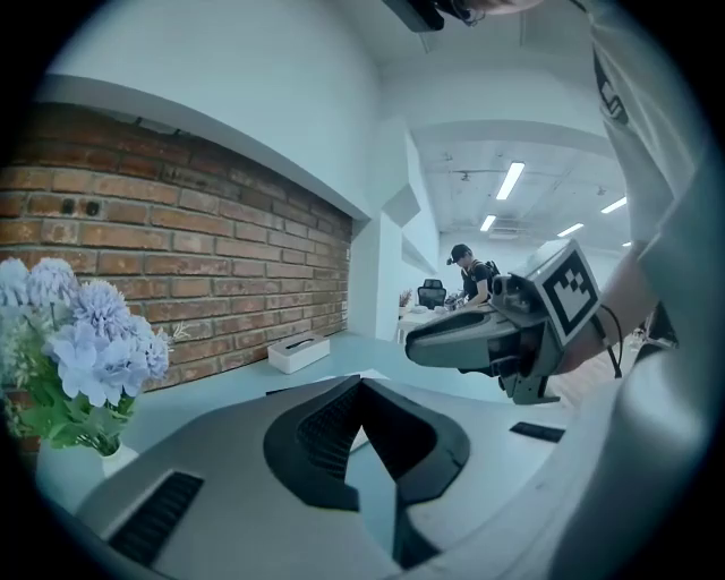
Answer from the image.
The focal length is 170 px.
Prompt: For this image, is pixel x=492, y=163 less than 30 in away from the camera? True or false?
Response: false

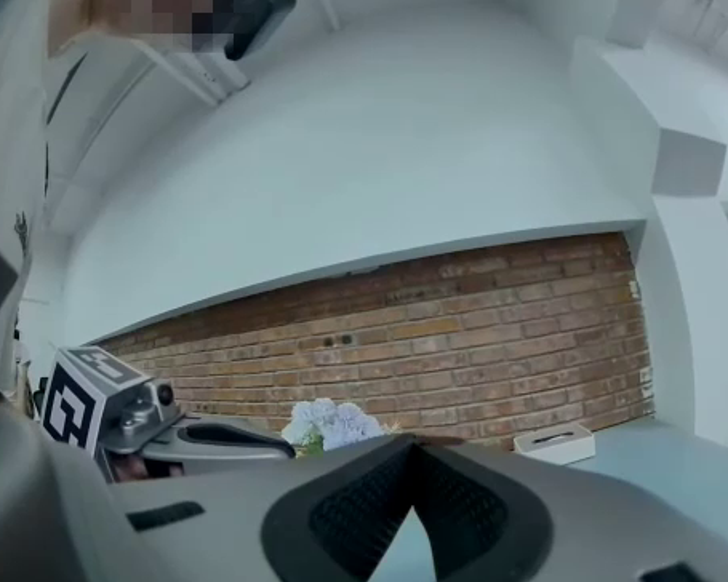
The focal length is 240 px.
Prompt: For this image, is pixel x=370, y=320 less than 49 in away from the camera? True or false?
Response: true

